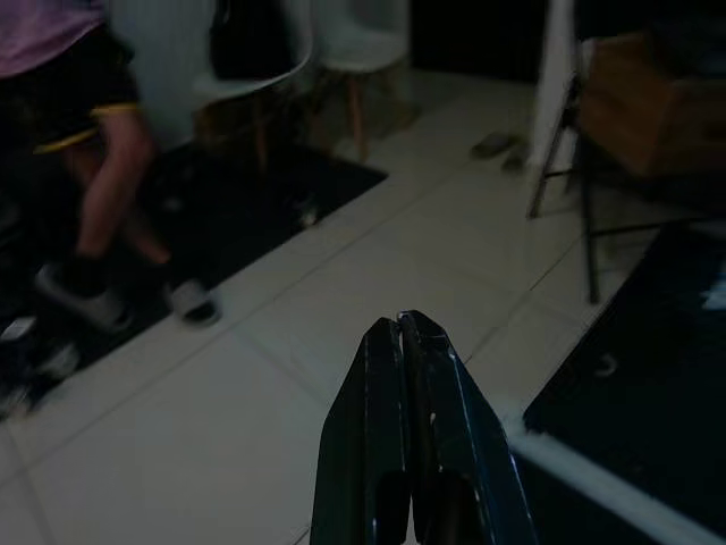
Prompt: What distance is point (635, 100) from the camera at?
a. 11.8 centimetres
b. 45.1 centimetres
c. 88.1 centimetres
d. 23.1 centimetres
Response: c. 88.1 centimetres

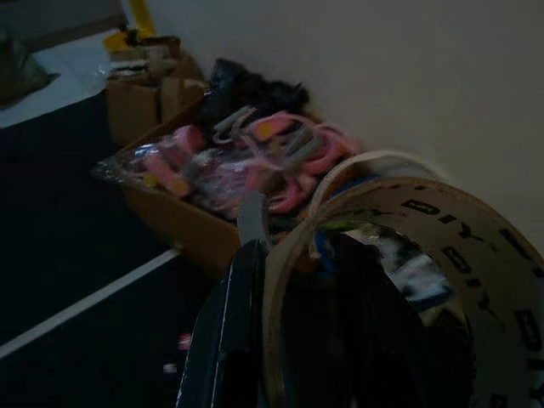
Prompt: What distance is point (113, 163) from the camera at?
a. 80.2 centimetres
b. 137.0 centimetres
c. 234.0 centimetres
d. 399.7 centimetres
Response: a. 80.2 centimetres

